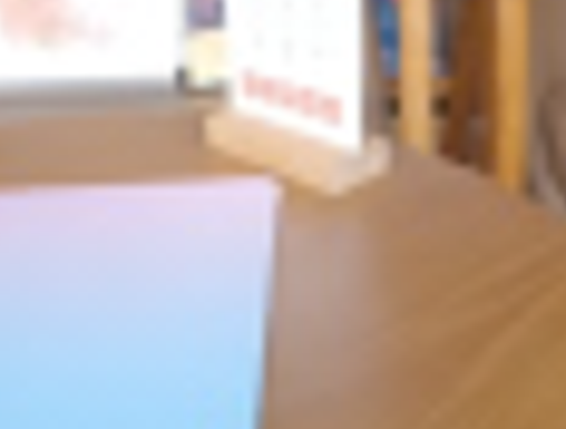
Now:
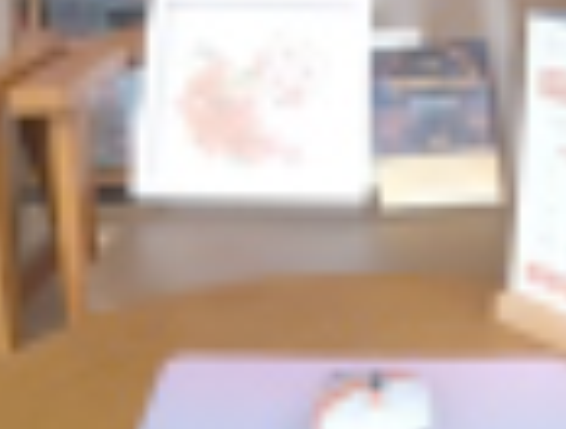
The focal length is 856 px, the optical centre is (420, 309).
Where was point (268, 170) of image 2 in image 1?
[75, 53]
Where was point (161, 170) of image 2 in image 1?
out of view
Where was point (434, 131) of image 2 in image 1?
hidden
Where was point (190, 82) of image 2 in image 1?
out of view
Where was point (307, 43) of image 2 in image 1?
out of view
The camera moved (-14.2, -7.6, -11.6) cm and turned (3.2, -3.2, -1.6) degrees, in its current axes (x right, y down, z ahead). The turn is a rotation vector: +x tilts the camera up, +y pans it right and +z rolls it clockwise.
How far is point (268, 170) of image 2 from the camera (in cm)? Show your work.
Same point in image 1: (75, 53)
Lens distortion: too large to triangulate
Depth ≈ 101.9 cm
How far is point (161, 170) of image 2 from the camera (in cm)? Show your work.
Same point in image 1: out of view, so can't triangulate
Depth ≈ 100.5 cm
